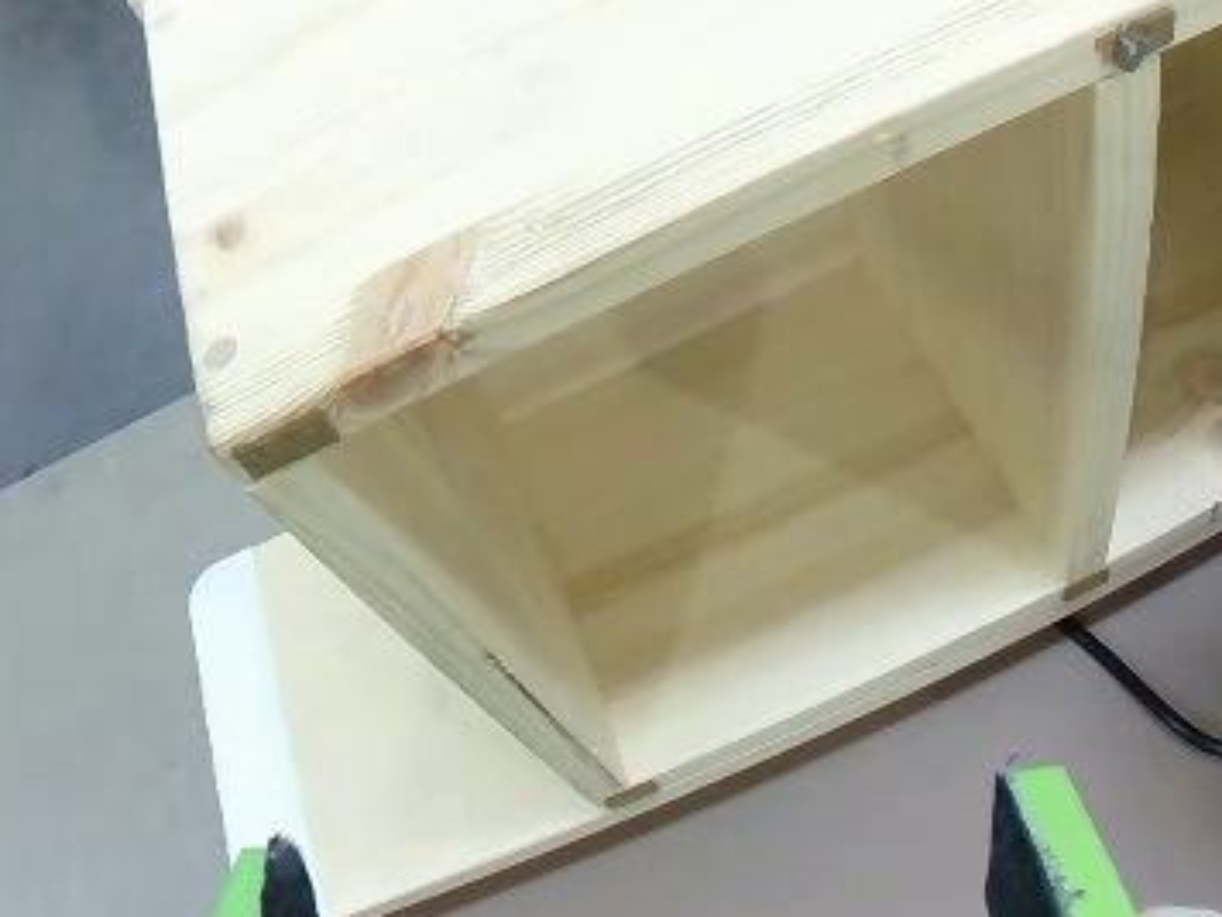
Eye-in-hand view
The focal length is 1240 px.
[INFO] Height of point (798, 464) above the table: 6.7 cm
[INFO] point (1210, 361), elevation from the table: 6.8 cm
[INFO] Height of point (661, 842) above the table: 0.0 cm
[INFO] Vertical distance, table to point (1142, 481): 6.7 cm
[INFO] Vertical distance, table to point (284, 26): 33.9 cm
